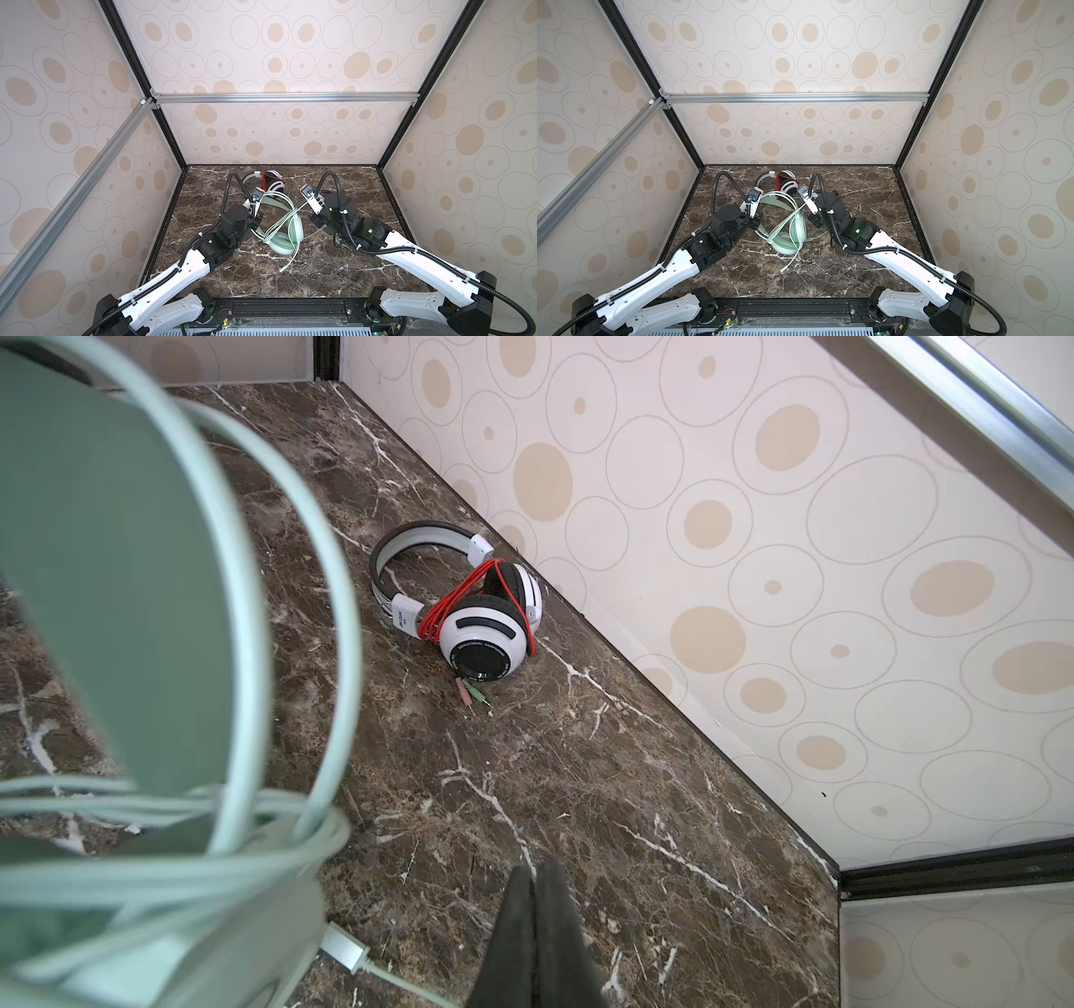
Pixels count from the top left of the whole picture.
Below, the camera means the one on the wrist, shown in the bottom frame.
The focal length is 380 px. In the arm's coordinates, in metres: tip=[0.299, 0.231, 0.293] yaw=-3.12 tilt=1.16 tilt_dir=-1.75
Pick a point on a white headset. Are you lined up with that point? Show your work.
White headset: pixel (482, 628)
Spot straight below the gripper: (383, 946)
Offset right in the image ≈ 0.031 m
Offset up in the image ≈ 0.249 m
Image right, in the arm's axes = (cos(yaw), sin(yaw)) = (cos(-3.12), sin(-3.12)) = (-1.000, -0.022)
Image up, in the arm's axes = (-sin(yaw), cos(yaw)) = (0.022, -1.000)
Move = offset right × image right + offset up × image up = 0.031 × (-1.000, -0.022) + 0.249 × (0.022, -1.000) = (-0.026, -0.250) m
Target = tip + move = (0.299, 0.231) + (-0.026, -0.250) = (0.273, -0.019) m
Distance to move = √((-0.026)² + (-0.250)²) = 0.251 m
Lined up (within 0.02 m)? 0.251 ≥ 0.02, so no
